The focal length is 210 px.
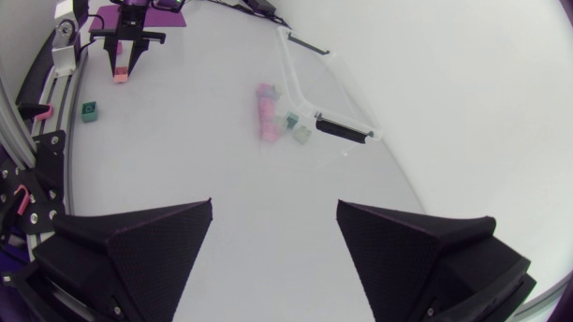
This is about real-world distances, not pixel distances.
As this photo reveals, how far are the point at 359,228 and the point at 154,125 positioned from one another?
381 mm

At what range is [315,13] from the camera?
818 millimetres

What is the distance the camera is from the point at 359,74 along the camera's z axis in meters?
0.76

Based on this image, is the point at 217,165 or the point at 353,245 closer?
the point at 353,245

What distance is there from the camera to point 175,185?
0.30m

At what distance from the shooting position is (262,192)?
14.99 inches

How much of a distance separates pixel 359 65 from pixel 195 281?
2.776 feet

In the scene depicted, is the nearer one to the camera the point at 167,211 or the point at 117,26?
the point at 167,211

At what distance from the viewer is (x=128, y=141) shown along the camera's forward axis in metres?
0.29

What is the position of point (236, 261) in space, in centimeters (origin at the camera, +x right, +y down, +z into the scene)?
(-7.4, 15.3, 29.0)

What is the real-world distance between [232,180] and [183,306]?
0.23 m

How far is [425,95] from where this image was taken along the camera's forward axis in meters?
0.58

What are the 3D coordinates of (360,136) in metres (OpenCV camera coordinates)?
(0.123, -0.040, 0.335)

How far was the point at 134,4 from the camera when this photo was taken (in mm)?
221

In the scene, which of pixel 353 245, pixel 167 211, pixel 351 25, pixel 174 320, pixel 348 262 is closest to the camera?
pixel 167 211

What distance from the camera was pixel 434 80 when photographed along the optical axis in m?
0.54

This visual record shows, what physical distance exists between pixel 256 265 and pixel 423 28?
82.1 centimetres

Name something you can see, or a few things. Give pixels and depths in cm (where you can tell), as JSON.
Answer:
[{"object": "container", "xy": [308, 82], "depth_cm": 56.1}, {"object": "teal brick", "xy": [89, 109]}]
